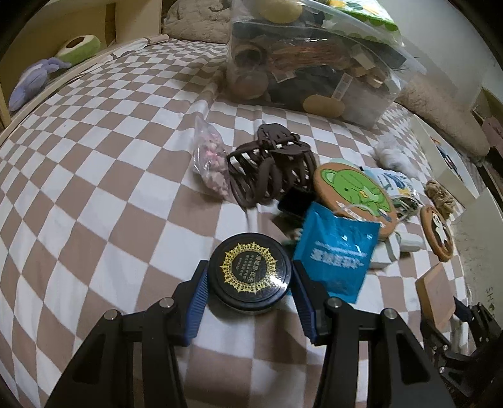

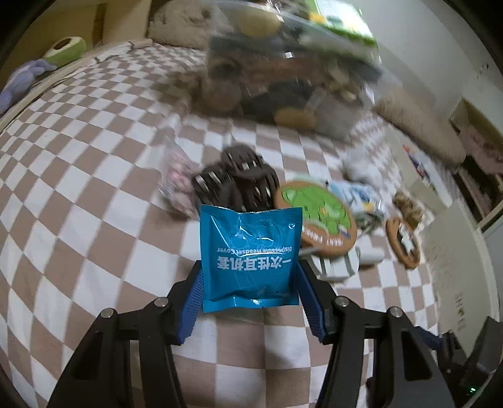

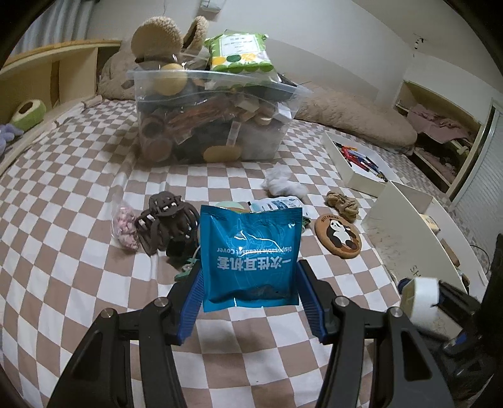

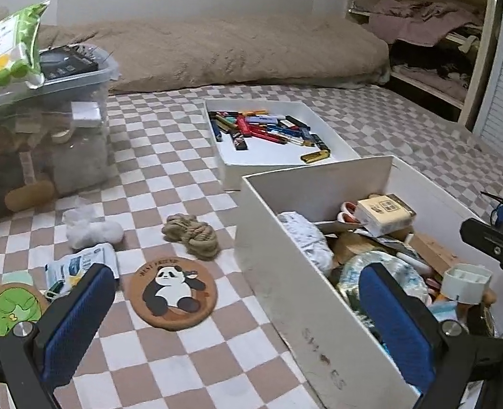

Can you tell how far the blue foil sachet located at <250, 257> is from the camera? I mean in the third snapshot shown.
approx. 10.6 cm
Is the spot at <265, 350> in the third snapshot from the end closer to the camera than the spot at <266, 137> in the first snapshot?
yes
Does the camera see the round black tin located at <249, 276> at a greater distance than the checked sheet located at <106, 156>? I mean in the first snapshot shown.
no
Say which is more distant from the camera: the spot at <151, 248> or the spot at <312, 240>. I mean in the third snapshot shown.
the spot at <312, 240>
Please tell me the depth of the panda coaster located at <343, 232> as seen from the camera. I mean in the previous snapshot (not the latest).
approx. 31.0 cm
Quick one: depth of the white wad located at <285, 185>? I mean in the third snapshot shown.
approx. 33.2 cm
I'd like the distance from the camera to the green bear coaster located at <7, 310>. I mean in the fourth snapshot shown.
approx. 20.8 cm
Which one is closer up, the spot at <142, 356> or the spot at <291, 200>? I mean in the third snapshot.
the spot at <142, 356>
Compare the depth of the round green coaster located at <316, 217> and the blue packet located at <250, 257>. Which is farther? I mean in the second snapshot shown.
the round green coaster
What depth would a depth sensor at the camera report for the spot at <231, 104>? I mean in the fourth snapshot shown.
approx. 71.0 cm
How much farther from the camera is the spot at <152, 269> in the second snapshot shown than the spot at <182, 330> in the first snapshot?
7.0 cm
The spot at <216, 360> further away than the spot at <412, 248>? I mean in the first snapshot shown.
no
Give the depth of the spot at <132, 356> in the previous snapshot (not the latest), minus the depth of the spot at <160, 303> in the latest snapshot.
-16.5 cm
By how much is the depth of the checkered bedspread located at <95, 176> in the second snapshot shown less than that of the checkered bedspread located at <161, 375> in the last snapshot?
7.5 cm
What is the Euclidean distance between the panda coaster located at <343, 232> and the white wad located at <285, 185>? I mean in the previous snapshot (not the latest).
approx. 13.3 cm
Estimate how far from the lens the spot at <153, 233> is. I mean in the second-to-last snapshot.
approx. 20.1 cm
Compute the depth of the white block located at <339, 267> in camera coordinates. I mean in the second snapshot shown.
approx. 16.6 cm
